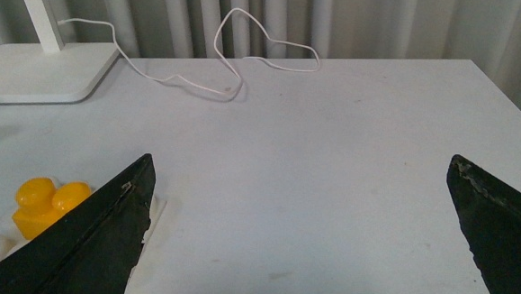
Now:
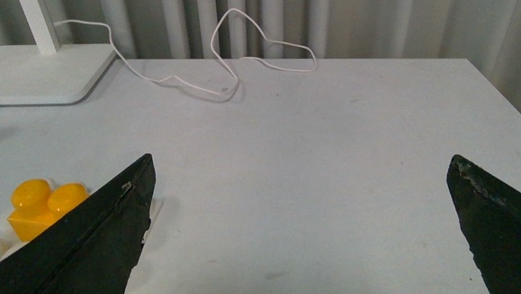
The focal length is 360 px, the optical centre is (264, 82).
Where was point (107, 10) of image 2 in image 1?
[111, 9]
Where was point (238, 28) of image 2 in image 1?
[241, 27]
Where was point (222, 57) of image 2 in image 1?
[225, 56]
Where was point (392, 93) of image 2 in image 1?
[396, 93]
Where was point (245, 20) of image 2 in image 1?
[248, 19]
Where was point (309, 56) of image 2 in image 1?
[313, 56]
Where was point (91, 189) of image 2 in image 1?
[94, 188]
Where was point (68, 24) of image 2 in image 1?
[72, 23]
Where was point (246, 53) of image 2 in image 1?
[249, 53]
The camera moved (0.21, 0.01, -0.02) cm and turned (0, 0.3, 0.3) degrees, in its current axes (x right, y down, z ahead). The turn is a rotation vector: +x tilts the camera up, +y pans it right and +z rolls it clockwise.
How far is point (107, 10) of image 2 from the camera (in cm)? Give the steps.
Same point in image 1: (111, 9)
Lens distortion: small
Without the rotation = (111, 9) rotated by (0, -0.3, -0.3) degrees = (108, 10)
Shift in x = 108 − 107 = 1 px, too small to triangulate
Depth by eye ≈ 57.2 cm
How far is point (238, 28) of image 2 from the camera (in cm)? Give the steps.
Same point in image 1: (241, 27)
Lens distortion: small
Without the rotation = (241, 27) rotated by (0, -0.3, -0.3) degrees = (239, 27)
Shift in x = 239 − 238 = 1 px, too small to triangulate
Depth by eye ≈ 56.4 cm
